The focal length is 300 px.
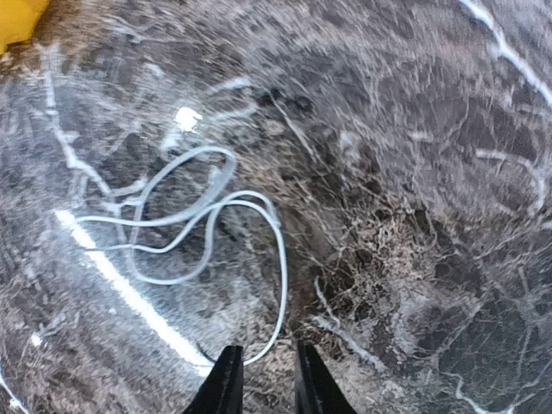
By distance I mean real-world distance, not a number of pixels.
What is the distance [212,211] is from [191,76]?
75 millimetres

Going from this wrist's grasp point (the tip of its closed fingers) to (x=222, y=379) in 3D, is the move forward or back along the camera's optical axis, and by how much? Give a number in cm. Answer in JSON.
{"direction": "back", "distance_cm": 2.4}

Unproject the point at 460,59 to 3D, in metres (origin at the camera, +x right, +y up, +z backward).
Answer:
(0.109, 0.083, -0.128)

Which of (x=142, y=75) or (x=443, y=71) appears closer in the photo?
(x=443, y=71)

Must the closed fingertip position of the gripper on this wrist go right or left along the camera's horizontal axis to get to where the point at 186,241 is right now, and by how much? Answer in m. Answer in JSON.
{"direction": "left", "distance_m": 0.040}

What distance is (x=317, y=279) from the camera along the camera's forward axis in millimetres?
132

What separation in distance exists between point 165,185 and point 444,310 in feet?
0.507

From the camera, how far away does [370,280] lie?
0.424 ft

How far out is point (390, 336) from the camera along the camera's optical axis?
4.96 inches

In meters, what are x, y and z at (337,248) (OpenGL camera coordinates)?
(0.032, -0.019, -0.132)

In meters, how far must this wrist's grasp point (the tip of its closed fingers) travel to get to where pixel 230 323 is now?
0.046

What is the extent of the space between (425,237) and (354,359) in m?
0.068

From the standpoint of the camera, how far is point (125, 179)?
0.483 ft

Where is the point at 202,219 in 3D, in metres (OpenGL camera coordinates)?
(-0.032, -0.006, -0.140)

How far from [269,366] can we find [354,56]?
0.163 metres

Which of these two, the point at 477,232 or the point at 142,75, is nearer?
the point at 477,232

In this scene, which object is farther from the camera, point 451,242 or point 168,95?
point 168,95

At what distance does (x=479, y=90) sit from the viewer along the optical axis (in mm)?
126

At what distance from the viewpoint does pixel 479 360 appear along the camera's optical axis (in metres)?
0.118

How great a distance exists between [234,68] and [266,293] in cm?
11.5

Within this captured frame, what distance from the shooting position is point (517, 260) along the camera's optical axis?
0.119 m

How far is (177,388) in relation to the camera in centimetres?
13.7

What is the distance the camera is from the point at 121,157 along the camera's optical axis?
0.487ft

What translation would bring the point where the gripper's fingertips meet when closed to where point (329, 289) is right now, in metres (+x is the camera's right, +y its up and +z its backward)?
(0.028, 0.014, -0.038)

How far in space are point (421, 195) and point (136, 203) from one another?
143mm
